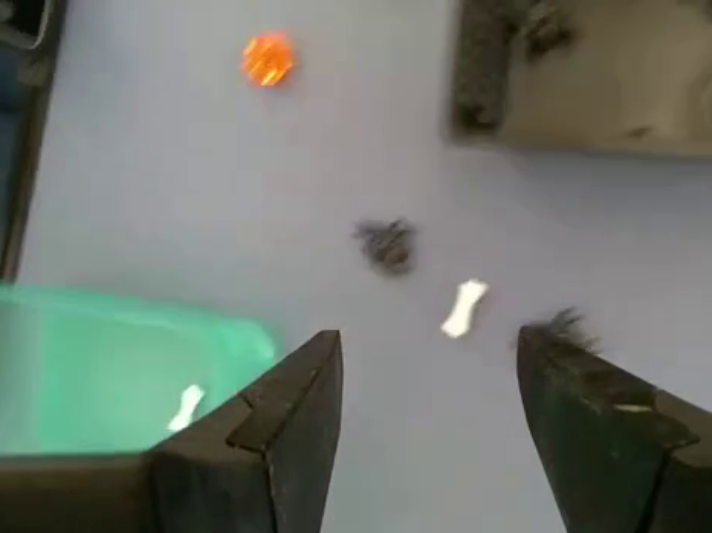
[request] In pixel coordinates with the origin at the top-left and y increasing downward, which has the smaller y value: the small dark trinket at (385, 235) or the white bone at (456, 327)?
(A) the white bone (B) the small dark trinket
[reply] (B) the small dark trinket
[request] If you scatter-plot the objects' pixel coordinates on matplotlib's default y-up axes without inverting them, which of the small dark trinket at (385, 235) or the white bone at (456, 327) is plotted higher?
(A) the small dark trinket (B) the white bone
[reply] (B) the white bone
